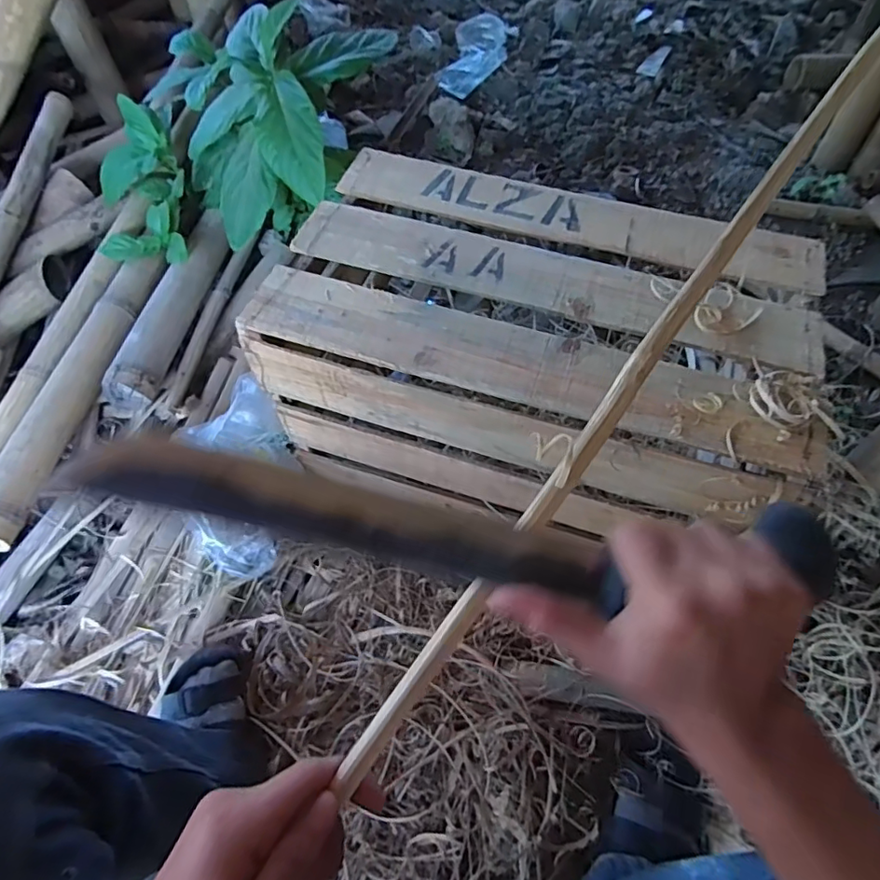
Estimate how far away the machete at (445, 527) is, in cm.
27.1
